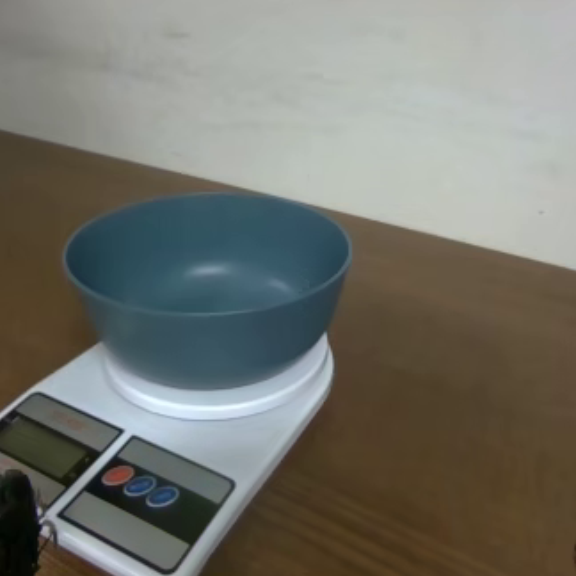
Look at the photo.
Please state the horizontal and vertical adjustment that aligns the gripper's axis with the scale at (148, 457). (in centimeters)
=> To center the scale at (148, 457) on the tool axis, the gripper moves 9.1 cm to the left and 13.4 cm down.
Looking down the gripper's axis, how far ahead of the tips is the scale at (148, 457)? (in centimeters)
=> 16.9 cm ahead.
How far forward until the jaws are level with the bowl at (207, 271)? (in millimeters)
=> I'd say 320 mm.
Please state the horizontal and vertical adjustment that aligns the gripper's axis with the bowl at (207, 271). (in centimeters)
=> In gripper coordinates, pointing the fingers straight at the bowl at (207, 271) calls for a shift of 8.4 cm to the left and 9.0 cm down.
